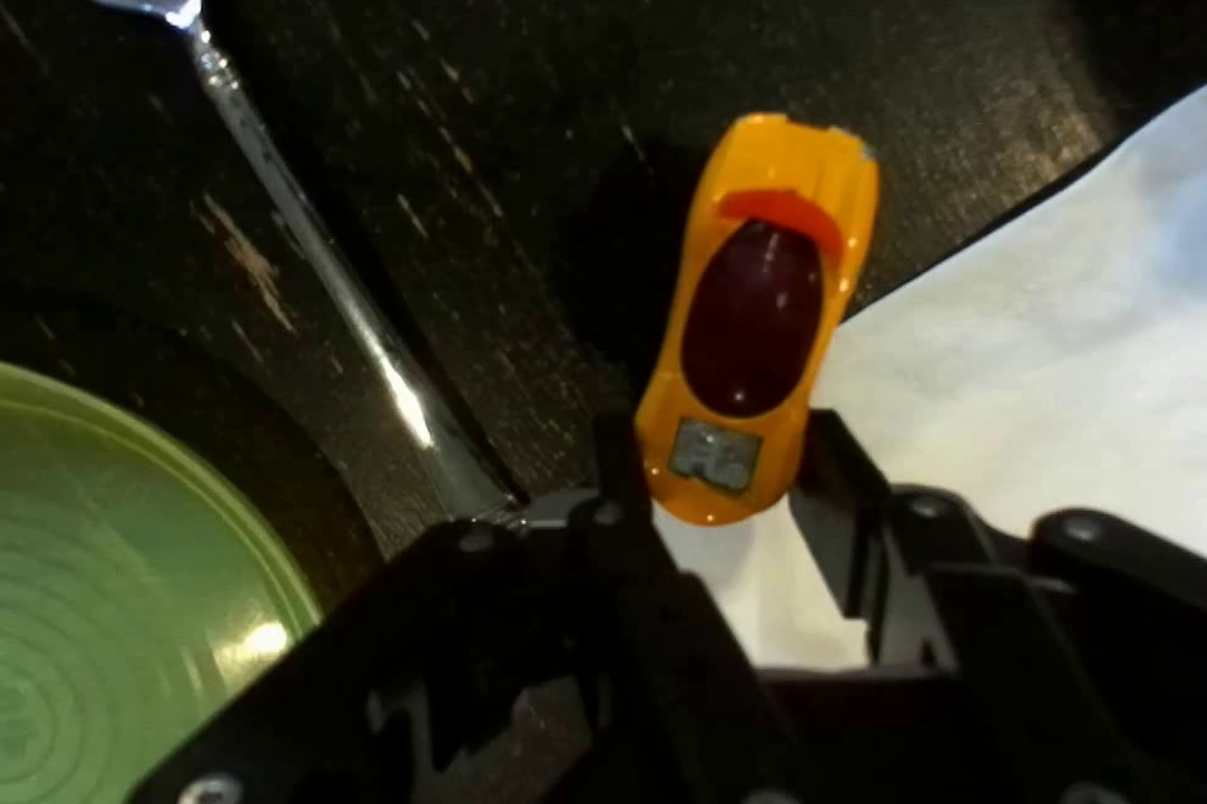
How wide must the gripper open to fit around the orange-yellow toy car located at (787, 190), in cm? 2.7
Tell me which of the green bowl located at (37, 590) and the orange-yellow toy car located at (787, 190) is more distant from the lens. green bowl
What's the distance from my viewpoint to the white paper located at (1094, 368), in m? 0.189
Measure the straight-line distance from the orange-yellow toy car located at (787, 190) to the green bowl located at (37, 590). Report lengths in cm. 18.6
